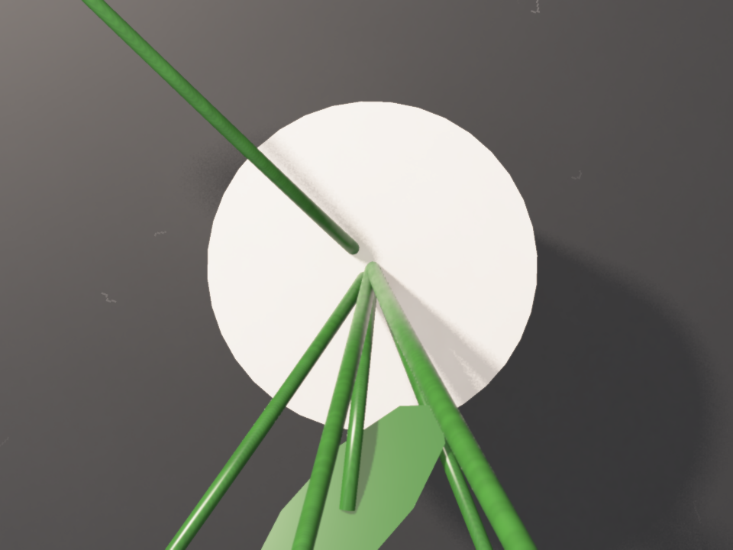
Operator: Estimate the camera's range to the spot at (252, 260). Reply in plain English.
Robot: It's 43.1 cm away.
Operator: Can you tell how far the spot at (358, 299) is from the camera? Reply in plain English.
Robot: About 36.7 cm.
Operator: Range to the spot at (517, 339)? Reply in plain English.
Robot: That's 43.2 cm.
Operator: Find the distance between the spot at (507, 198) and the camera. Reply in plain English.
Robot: The spot at (507, 198) sits about 43.1 cm away.
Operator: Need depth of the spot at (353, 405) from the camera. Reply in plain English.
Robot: About 37.7 cm.
